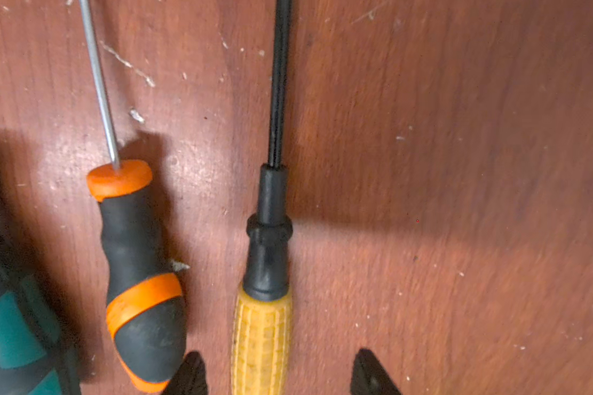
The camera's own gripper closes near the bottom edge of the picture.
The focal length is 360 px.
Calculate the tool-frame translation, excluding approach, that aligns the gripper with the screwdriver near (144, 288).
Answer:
4.7 centimetres left, 0.2 centimetres up
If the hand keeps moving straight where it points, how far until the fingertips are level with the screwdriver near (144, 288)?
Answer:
2.7 centimetres
